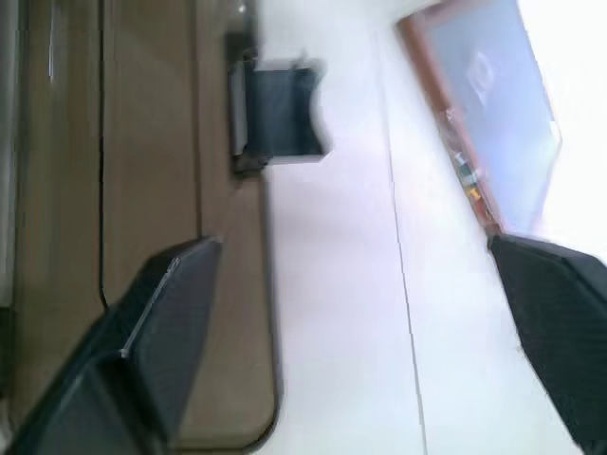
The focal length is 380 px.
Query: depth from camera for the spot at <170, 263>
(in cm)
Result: 7.3cm
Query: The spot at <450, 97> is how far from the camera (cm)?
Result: 31.0cm
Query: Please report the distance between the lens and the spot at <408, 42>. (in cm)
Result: 30.6cm
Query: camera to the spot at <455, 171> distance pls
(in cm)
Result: 33.0cm
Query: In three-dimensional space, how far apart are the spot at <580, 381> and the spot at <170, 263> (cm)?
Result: 7.9cm
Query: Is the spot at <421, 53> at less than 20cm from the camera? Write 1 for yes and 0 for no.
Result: 0
